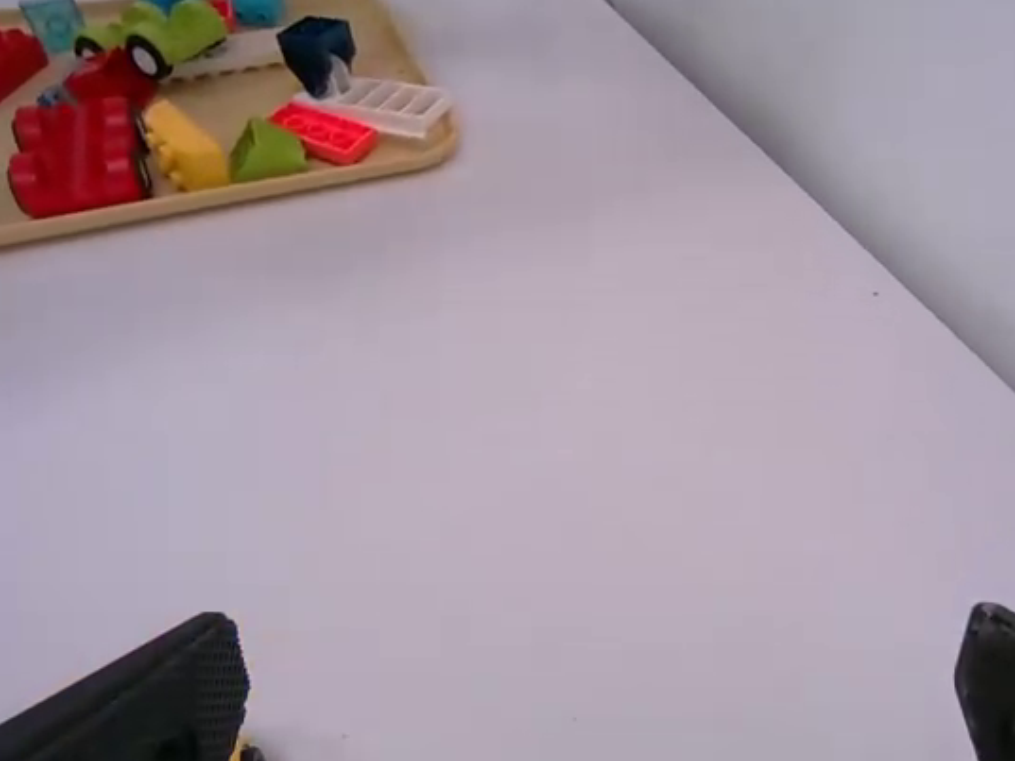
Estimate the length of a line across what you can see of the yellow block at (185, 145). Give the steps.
Actual size ≈ 3.1 cm
Edges: (161, 170), (201, 130)
Apparent size = sqrt((201 - 161)^2 + (170 - 130)^2) = 57 px
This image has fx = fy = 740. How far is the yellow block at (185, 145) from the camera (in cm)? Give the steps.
Depth = focal length * actual size / apparent size = 740 * 3.1 / 57 = 40.2 cm
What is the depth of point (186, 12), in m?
0.480
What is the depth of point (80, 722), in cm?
6.7
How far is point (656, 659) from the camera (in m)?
0.272
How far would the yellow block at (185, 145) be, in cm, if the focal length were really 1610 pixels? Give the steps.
Depth = focal length * actual size / apparent size = 1610 * 3.1 / 57 = 87.6 cm
